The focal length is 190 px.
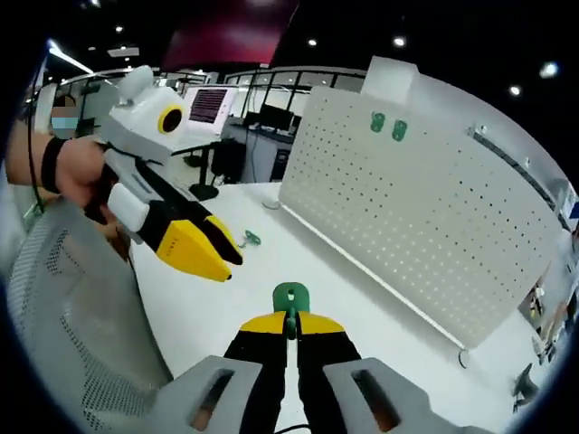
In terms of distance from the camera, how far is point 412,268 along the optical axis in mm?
337

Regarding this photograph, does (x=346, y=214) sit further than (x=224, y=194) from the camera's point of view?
No

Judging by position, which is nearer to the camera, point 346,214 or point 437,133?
point 437,133

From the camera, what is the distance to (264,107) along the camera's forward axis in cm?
247.3

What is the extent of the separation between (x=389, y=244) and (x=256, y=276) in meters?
0.28

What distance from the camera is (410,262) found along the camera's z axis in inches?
13.41

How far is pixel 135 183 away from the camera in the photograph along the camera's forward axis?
0.09 meters

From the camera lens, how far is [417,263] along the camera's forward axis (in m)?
0.33

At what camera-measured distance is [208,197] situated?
19.32 inches

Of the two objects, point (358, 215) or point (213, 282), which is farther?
point (358, 215)

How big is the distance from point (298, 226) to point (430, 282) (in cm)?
35.8

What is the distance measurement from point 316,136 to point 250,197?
26.8 cm

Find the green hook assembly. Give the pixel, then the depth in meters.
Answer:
(290, 299), 0.124 meters

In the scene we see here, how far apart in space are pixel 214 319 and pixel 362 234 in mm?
344

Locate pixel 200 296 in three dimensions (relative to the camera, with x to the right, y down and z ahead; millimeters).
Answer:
(-139, 109, 250)

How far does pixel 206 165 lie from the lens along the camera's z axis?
2.763 ft

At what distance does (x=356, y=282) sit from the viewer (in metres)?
0.38

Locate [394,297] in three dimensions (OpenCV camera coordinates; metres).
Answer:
(0.231, 0.165, 0.365)
